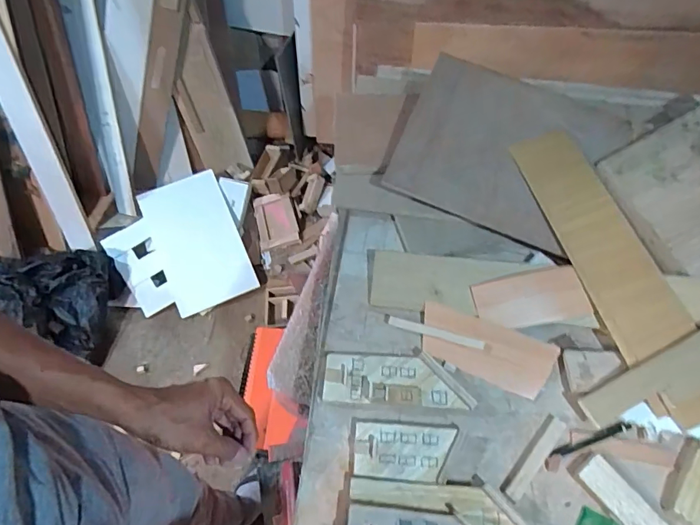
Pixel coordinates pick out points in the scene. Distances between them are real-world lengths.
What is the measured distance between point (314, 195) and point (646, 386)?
122.0 cm

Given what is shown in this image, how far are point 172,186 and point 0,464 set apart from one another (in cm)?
142.6

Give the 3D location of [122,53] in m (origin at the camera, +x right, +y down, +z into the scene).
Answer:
(-0.763, -0.702, 1.550)

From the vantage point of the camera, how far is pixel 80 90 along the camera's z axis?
156.3cm

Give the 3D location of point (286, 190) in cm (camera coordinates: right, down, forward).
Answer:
(-22.5, -25.6, 164.1)

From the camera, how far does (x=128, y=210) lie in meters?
1.719

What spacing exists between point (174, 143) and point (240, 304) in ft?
2.137

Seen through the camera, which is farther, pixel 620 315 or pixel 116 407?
pixel 620 315

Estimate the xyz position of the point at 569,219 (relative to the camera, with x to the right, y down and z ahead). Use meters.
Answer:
(0.330, -0.065, 0.696)

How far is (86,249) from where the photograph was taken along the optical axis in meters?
1.533

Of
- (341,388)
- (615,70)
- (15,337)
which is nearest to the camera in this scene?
(15,337)

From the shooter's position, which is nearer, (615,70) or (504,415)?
(504,415)

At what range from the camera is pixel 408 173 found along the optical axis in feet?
2.426

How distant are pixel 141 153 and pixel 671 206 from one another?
5.388 ft

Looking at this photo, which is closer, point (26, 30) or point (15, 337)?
point (15, 337)

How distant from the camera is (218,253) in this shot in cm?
154.8

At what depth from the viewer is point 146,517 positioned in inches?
27.82

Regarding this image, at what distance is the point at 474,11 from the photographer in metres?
1.228

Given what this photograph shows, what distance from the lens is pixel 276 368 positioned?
74.9 centimetres

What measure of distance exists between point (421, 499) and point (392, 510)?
0.041 meters

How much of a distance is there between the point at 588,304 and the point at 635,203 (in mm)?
199

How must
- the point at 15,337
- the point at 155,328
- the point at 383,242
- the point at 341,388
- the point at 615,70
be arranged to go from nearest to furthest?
the point at 15,337 → the point at 341,388 → the point at 383,242 → the point at 615,70 → the point at 155,328

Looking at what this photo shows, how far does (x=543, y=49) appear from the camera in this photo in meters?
1.277
